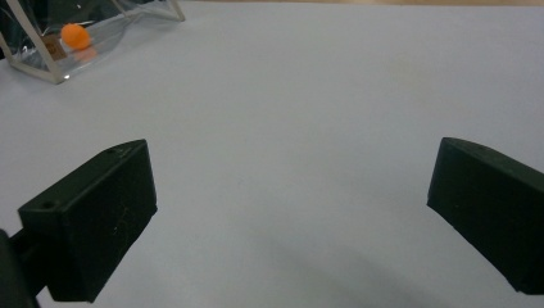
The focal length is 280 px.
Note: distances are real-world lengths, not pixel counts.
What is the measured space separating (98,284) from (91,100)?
0.322m

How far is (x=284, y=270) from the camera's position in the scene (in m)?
0.133

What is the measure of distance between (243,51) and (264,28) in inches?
2.89

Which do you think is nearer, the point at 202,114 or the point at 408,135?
the point at 408,135

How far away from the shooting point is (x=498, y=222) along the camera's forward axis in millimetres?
68

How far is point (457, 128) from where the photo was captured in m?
0.179

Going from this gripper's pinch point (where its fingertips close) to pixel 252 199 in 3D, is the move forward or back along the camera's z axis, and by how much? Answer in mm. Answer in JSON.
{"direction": "forward", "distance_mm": 57}

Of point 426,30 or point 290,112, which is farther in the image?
point 426,30

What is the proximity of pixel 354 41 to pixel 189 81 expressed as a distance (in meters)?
0.189

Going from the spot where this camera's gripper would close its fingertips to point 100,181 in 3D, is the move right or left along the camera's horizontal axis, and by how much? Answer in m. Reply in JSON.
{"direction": "left", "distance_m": 0.048}

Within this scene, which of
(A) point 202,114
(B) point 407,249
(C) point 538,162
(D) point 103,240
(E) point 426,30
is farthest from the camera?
(E) point 426,30

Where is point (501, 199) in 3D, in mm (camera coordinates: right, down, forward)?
(56, 11, 67)

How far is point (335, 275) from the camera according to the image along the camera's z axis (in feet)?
0.417

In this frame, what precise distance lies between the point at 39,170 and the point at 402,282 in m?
0.284

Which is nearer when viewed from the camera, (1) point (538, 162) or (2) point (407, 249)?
(2) point (407, 249)

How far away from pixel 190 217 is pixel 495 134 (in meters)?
0.193

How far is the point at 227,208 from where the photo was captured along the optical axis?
0.168 metres

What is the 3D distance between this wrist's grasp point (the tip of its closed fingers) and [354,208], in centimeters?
5.7

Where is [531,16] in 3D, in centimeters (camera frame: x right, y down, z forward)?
(25.4, -13.4, 27.2)

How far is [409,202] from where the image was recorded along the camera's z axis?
0.483 ft

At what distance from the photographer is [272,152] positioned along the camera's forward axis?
0.648ft

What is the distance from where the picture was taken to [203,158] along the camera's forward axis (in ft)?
0.681

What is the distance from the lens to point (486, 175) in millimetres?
71

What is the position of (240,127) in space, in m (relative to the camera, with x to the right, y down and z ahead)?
(-0.025, -0.021, 0.227)

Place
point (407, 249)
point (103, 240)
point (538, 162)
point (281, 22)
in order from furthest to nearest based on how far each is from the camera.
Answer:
point (281, 22)
point (538, 162)
point (407, 249)
point (103, 240)

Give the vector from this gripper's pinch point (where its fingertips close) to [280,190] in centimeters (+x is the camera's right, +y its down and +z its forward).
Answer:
(-0.3, 1.6, 5.8)

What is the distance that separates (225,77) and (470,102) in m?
0.223
